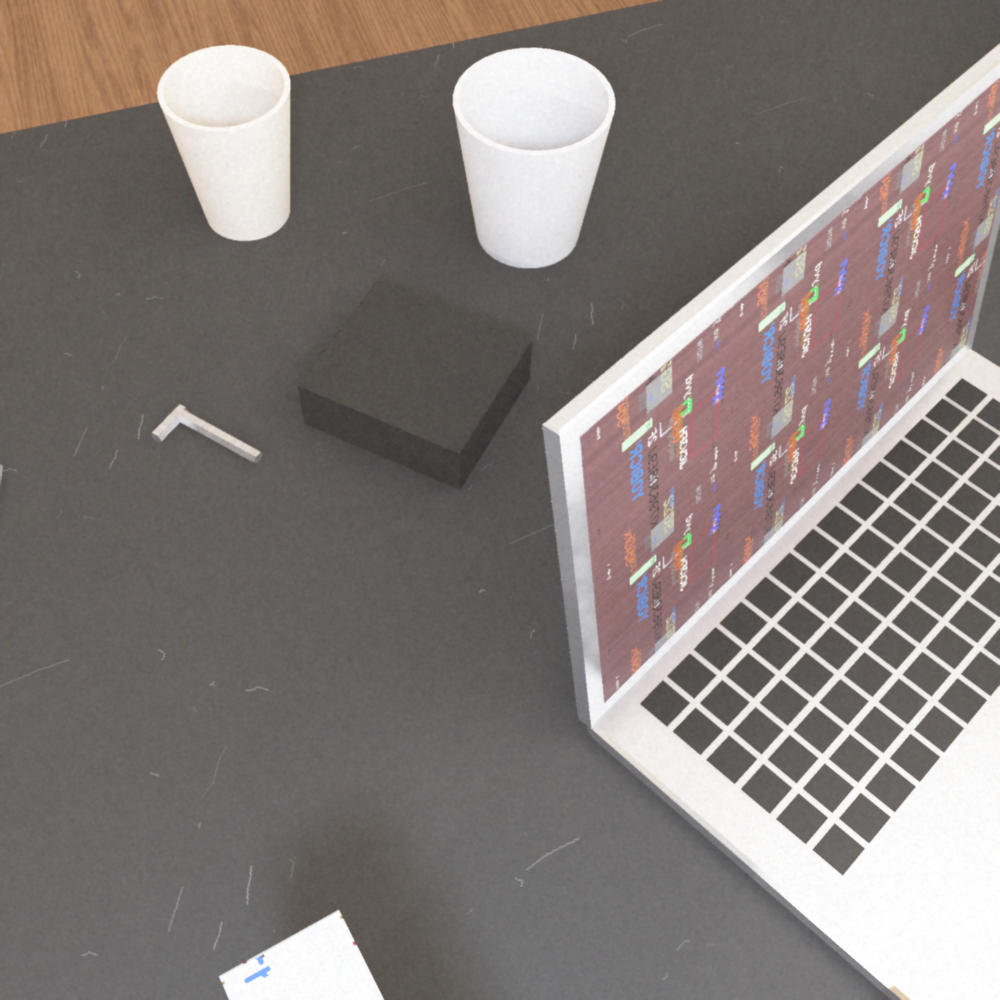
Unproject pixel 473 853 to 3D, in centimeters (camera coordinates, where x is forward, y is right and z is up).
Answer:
(54.9, -1.1, -15.1)

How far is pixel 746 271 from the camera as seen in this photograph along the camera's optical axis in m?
0.470

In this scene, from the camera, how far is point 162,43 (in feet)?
6.761

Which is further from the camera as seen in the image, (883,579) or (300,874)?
(883,579)

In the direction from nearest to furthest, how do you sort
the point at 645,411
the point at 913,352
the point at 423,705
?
1. the point at 645,411
2. the point at 423,705
3. the point at 913,352

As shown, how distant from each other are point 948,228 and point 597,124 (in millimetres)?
205

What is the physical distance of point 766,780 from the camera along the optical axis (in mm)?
555

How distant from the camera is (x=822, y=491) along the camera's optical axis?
25.06 inches

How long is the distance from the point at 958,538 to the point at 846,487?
0.192 feet

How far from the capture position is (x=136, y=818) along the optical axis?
0.554 metres

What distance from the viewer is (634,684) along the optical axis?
0.581 metres

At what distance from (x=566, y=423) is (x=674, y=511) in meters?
0.108

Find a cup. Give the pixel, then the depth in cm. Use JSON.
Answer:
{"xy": [239, 155], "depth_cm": 68.4}

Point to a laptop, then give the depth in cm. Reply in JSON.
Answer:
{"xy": [817, 557], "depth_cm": 61.9}

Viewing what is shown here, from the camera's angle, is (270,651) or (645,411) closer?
(645,411)

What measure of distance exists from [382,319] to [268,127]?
12.0 cm

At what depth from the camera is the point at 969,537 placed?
0.626 metres

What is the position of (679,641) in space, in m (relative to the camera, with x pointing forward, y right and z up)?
(0.593, 0.083, -0.065)

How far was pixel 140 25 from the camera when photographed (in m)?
2.085
